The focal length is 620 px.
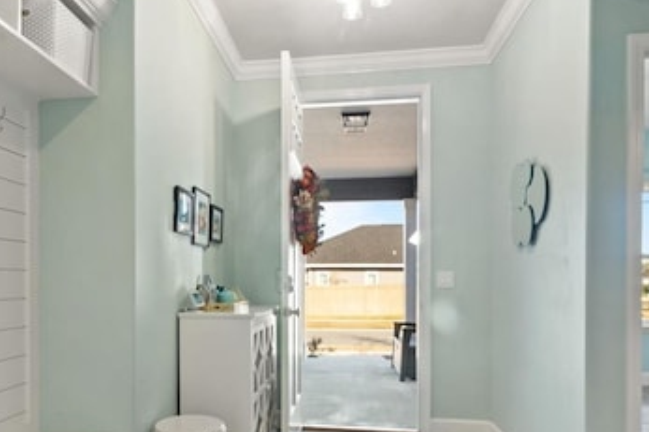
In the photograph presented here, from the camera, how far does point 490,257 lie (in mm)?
4288

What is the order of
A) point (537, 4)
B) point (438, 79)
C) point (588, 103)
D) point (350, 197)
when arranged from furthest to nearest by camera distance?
point (350, 197), point (438, 79), point (537, 4), point (588, 103)

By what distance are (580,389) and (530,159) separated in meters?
1.28

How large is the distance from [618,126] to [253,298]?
97.0 inches

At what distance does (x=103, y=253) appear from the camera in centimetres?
228

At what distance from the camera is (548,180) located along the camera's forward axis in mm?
3111

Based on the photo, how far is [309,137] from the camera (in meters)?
6.51

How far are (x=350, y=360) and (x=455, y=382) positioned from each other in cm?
365

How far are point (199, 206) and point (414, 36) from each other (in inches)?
71.3

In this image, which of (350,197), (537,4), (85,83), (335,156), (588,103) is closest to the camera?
(85,83)

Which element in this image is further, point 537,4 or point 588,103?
point 537,4

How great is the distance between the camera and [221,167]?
4.00 metres

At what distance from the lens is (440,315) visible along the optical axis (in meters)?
4.28

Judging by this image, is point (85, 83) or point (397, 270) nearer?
point (85, 83)

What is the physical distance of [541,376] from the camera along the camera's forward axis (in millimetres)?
3166

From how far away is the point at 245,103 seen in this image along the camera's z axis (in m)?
4.42

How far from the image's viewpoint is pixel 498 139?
419cm

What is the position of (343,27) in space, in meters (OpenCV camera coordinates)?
(0.09, -1.13, 3.90)

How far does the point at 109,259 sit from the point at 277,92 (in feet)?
7.93

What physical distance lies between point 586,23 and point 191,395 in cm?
227

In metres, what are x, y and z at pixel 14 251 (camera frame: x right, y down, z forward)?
(-1.16, 0.13, 2.15)

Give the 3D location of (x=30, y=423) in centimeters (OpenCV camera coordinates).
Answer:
(-113, 80, 217)

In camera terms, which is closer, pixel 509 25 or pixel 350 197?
pixel 509 25
